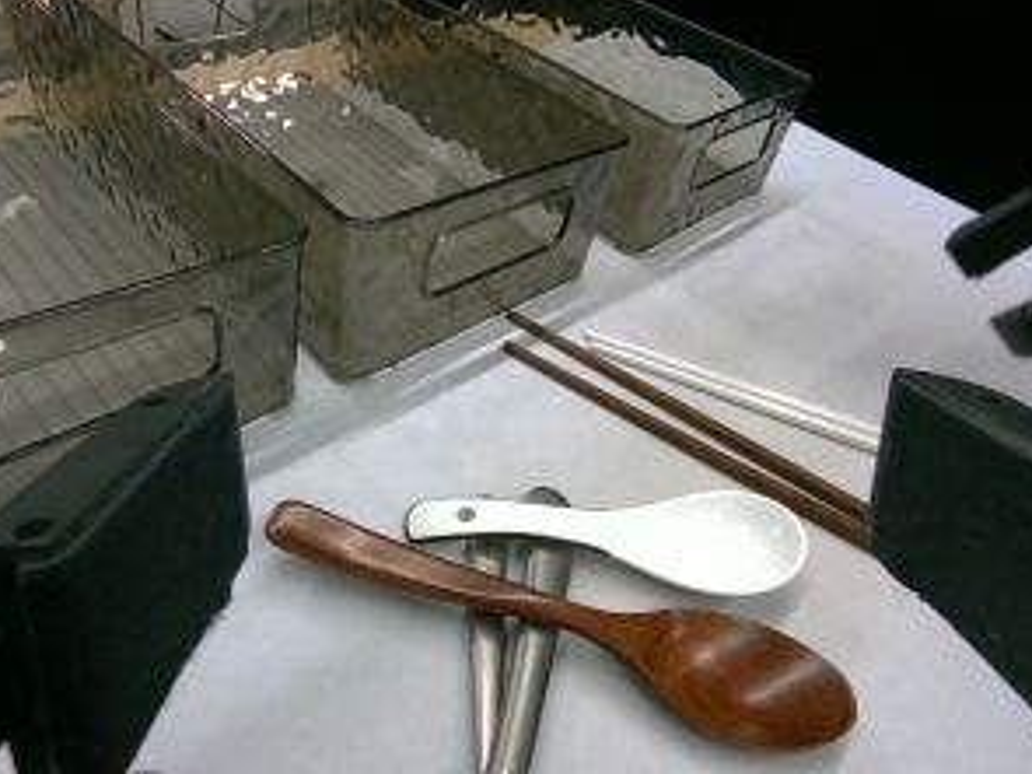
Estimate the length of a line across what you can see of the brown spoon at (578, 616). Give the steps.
Actual size ≈ 17.7 cm
Opposite edges: (290, 501), (848, 725)
Size in the image = sqrt((848 - 290)^2 + (725 - 501)^2) = 601 px
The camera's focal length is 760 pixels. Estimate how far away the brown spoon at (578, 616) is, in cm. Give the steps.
Distance from the camera = focal length * actual size / size in the image = 760 * 17.7 / 601 = 22.4 cm
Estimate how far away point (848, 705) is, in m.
0.22
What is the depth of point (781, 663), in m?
0.23
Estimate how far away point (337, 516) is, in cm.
23.6
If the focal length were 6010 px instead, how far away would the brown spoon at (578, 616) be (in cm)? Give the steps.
Distance from the camera = focal length * actual size / size in the image = 6010 * 17.7 / 601 = 177.0 cm
